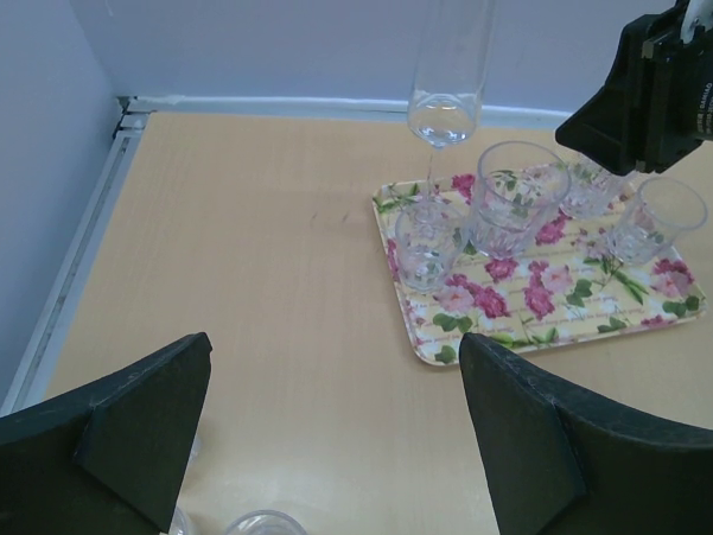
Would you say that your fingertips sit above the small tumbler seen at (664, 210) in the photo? No.
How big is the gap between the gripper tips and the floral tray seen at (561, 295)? 371 mm in a straight line.
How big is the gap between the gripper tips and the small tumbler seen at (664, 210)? 445 mm in a straight line.
